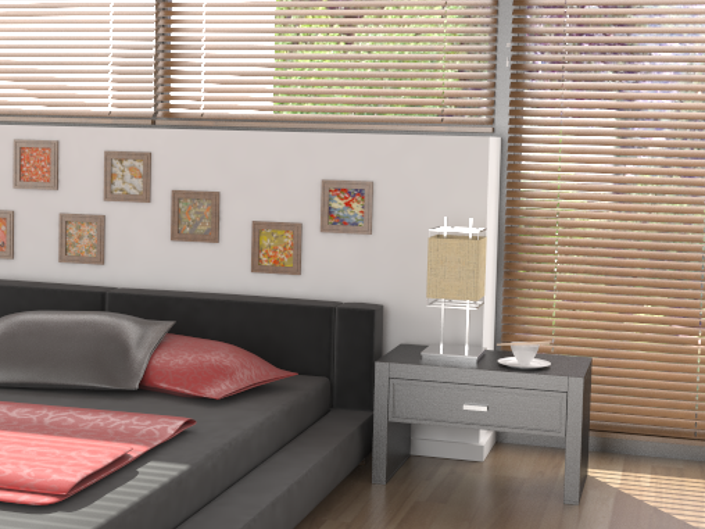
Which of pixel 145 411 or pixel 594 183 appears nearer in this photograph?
pixel 145 411

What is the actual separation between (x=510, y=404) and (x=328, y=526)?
765 millimetres

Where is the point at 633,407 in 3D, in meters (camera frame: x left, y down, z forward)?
(-1.07, 0.54, 4.75)

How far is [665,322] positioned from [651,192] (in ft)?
1.62

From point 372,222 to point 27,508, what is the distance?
82.7 inches

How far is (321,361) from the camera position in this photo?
179 inches

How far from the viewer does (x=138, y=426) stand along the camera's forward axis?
3522 mm

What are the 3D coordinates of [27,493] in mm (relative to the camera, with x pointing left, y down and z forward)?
(764, 536, 2894)

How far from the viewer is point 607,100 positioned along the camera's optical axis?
185 inches

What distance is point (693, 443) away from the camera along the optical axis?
467 centimetres

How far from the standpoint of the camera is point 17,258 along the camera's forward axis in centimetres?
504

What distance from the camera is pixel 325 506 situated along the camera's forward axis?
13.1 feet

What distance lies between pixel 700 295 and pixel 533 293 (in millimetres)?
616

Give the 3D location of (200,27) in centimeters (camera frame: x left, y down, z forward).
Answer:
(64, -99, 510)

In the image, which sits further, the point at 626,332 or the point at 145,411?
the point at 626,332

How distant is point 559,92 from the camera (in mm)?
4704

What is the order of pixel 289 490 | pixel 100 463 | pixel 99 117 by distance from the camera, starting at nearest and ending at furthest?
pixel 100 463 → pixel 289 490 → pixel 99 117

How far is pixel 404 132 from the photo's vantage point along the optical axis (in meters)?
4.89

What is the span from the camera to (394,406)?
4228 millimetres

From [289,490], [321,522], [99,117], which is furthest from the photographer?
[99,117]

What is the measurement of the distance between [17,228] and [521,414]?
2.23 metres

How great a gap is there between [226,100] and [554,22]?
1357 mm

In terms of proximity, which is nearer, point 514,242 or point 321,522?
point 321,522
